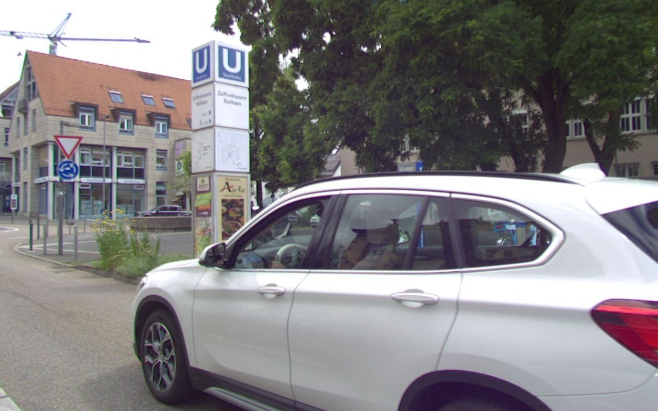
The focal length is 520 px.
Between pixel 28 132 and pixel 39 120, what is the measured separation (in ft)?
12.2

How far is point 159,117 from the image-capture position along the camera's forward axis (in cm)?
5598

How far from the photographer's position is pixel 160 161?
197 ft

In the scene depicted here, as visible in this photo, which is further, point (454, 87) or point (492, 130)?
point (492, 130)

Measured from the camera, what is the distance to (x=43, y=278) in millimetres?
10883

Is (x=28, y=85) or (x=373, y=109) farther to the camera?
(x=28, y=85)

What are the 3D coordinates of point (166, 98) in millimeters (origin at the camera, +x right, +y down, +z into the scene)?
(-18684, -12097, 60637)

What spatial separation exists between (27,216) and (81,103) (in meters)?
11.8

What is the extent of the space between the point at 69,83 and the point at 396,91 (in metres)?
50.1

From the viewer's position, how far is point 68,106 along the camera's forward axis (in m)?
50.9

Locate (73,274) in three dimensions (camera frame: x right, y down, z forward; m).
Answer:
(-5.49, 1.44, 11.49)

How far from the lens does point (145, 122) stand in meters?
55.4

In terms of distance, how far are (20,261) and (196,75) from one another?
9.66 meters

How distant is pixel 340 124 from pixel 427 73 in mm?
3020

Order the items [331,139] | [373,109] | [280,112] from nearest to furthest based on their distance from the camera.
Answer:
[373,109] → [331,139] → [280,112]

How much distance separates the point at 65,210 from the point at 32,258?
1539 inches

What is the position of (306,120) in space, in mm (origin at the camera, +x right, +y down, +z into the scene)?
(-656, -2490, 15751)

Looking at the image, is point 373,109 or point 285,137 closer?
point 373,109

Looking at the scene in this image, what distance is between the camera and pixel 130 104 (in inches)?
2218

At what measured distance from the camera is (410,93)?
40.8ft

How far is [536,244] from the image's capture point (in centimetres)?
302

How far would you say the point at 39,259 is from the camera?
15.5 metres

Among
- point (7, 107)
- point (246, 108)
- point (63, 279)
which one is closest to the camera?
point (246, 108)
